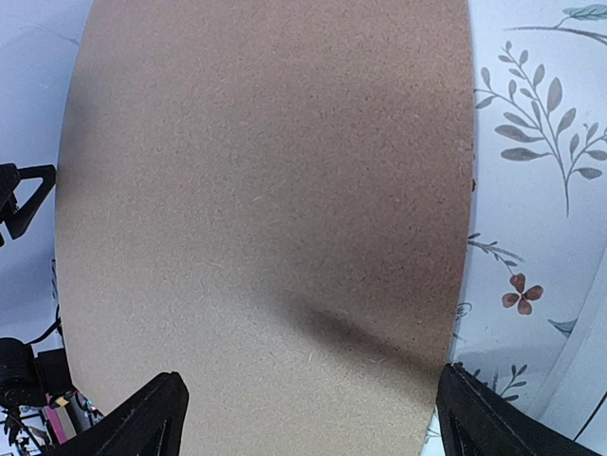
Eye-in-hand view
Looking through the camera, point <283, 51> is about 124 millimetres away.
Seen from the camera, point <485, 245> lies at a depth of 89 millimetres.
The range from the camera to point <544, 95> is 75 millimetres.
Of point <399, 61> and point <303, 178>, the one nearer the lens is point <399, 61>.
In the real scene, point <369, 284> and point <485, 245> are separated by 41 millimetres, point to point.
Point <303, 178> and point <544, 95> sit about 90 millimetres from each other.
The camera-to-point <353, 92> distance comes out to 109 millimetres.
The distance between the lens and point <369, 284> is 109 millimetres.
